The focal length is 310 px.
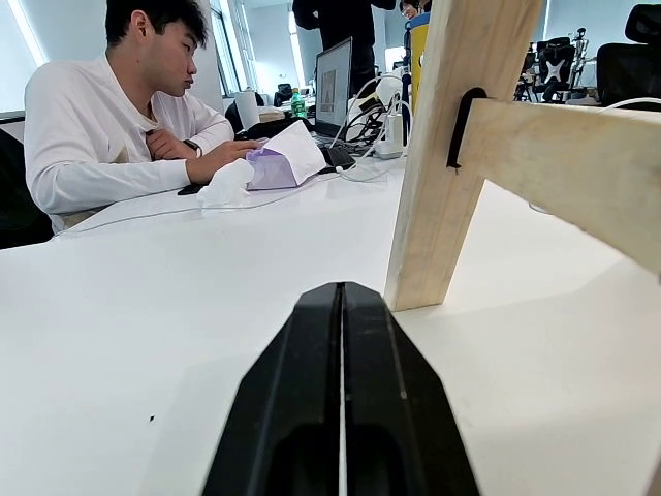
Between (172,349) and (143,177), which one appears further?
(143,177)

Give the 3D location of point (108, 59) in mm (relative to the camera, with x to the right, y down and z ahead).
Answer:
(-574, -530, 781)

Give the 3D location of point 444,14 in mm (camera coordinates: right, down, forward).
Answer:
(37, -87, 107)

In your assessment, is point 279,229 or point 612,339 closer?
point 612,339

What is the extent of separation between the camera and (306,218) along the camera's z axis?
1.277 ft

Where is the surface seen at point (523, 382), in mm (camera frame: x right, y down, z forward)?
(87, 53, 147)

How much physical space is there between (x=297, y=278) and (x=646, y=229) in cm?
22.3

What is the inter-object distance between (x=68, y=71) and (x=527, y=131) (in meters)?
0.94

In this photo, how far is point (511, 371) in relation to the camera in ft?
0.50

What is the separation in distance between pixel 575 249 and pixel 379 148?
1.559 feet

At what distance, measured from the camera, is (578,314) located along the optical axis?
181 mm

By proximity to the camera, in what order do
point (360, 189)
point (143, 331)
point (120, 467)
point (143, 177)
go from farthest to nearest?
point (143, 177)
point (360, 189)
point (143, 331)
point (120, 467)

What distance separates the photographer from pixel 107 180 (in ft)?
1.92

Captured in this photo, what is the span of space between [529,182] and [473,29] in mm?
63

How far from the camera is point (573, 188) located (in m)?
0.07

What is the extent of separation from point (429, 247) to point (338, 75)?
88.7 centimetres

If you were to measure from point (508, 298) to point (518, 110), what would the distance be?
14.2cm

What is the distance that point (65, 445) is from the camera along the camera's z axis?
15.0 cm

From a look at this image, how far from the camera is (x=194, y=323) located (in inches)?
8.80

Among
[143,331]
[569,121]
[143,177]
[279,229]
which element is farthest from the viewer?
[143,177]

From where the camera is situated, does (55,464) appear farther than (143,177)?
No

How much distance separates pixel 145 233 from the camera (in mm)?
419

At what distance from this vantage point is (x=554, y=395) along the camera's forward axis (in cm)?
13.9
